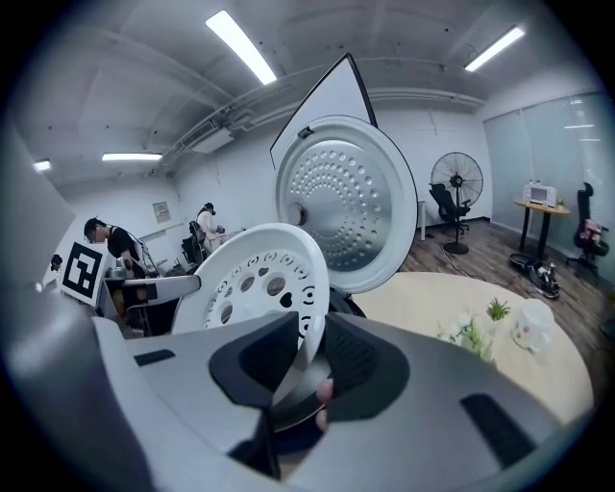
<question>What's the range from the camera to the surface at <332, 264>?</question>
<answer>Approximately 0.8 ft.</answer>
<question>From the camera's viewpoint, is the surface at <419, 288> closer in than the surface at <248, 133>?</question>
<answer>Yes.</answer>
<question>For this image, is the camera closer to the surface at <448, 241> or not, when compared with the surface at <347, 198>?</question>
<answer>No.</answer>
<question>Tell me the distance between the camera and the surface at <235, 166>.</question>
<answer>Approximately 9.2 ft.</answer>
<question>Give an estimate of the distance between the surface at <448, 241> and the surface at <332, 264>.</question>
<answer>Approximately 9.3 ft.</answer>
